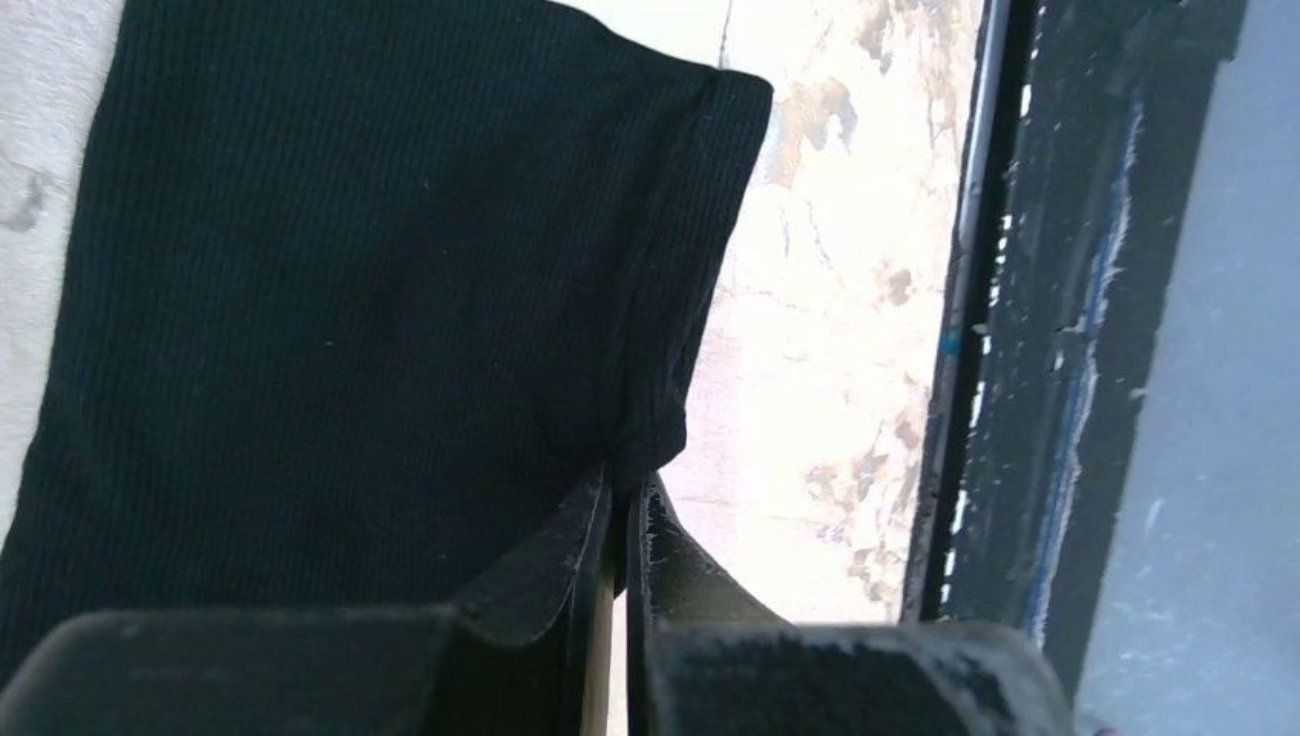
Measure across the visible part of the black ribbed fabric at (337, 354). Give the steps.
Actual size ≈ 12.9 cm
Edges: (63, 296), (682, 427)
Size in pixels = √((682 - 63)² + (427 - 296)²) = 633 px
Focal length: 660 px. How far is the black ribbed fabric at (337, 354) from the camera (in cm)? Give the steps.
Depth = focal length × actual size / size in pixels = 660 × 12.9 / 633 = 13.5 cm
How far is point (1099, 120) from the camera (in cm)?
25.5
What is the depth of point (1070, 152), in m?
0.253
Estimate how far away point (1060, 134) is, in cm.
24.9
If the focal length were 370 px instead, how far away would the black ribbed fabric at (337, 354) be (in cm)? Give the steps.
Depth = focal length × actual size / size in pixels = 370 × 12.9 / 633 = 7.5 cm
